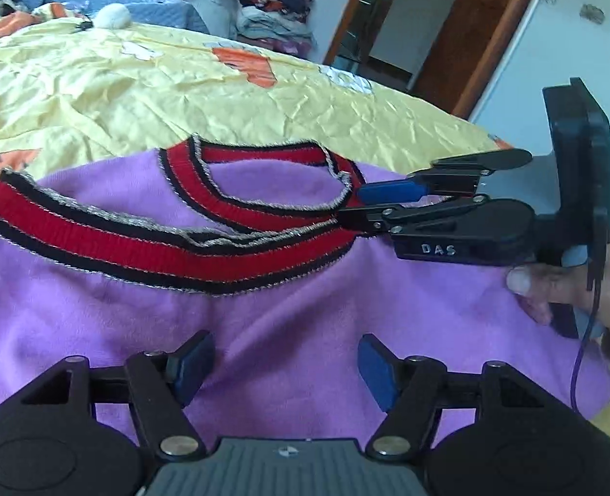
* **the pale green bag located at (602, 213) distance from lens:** Can't see any pale green bag
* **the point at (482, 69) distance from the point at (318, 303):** 151.4 cm
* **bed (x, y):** (107, 91)
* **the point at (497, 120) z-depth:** 124.0 cm
